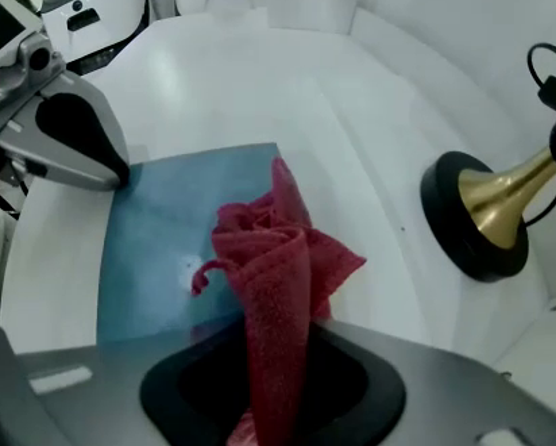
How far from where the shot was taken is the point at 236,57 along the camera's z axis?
0.278 meters

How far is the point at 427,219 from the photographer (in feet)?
0.496

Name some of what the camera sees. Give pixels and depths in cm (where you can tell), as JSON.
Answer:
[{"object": "red cloth", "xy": [278, 266]}, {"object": "blue notebook", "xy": [162, 237], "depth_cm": 13.4}]

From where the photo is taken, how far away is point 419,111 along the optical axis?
8.94 inches

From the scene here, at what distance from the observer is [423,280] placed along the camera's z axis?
0.132 meters

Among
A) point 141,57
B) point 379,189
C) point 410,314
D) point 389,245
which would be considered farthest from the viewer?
point 141,57

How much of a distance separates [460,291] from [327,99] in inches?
9.68

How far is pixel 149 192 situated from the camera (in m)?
0.150

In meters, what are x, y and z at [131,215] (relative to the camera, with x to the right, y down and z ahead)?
(-0.114, -0.005, 0.140)

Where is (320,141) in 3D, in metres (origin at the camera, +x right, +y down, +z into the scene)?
(0.042, -0.080, 0.189)

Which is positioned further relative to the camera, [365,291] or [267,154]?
[267,154]

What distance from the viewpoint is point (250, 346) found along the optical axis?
0.078m

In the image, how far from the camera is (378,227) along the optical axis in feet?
0.495

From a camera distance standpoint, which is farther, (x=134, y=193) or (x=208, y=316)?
(x=134, y=193)

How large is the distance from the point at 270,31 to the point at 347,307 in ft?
1.792

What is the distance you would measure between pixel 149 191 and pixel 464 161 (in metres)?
0.293

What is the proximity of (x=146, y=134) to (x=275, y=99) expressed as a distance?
0.151 m

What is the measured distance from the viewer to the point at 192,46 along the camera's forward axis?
1.011 ft
